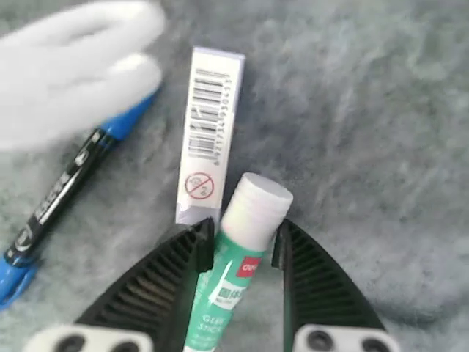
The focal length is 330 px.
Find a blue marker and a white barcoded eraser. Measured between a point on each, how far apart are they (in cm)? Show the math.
Blue marker: at (55, 199), depth: about 14.2 cm
White barcoded eraser: at (209, 139), depth: about 13.0 cm
Gap across the image: about 7.1 cm
Depth gap = 14.2 - 13.0 = 1.2 cm
Total distance = sqrt(gap across the image^2 + depth gap^2) = sqrt(7.1^2 + 1.2^2) = 7.2 cm
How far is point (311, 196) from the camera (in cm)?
13.5
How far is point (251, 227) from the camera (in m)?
0.119
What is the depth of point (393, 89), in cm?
12.0
